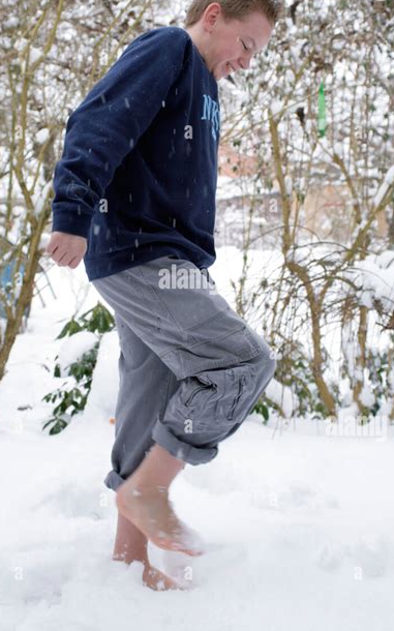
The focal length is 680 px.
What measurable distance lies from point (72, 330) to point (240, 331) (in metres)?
2.11

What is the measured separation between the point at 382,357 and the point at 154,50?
1871 millimetres

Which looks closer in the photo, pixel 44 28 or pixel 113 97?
pixel 113 97

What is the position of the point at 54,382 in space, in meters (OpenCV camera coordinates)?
(-0.88, 0.41, 4.19)

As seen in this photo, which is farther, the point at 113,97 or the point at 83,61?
the point at 83,61

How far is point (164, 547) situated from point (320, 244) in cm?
175

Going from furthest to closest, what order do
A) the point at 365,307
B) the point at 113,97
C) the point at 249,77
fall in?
the point at 249,77 > the point at 365,307 > the point at 113,97

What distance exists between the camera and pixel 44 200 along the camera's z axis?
3.16 meters

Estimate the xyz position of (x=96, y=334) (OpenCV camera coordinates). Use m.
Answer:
(-0.48, 0.09, 3.25)

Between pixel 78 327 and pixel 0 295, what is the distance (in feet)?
1.36

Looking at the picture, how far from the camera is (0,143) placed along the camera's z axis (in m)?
3.73

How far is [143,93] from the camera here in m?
1.37

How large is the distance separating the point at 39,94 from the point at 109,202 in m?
2.75

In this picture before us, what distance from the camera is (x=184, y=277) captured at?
1.43 m

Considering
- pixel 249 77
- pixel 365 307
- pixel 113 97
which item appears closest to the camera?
pixel 113 97

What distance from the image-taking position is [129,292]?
143cm

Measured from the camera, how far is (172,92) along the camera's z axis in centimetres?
144

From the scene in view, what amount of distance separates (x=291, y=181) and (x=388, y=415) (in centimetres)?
131

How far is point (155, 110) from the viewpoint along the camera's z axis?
1.39 metres

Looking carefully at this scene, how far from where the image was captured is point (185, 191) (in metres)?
1.47

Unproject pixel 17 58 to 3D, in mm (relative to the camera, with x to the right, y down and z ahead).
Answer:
(-854, -1219, 3203)

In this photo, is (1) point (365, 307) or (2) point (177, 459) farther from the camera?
(1) point (365, 307)

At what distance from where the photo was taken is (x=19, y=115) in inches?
140
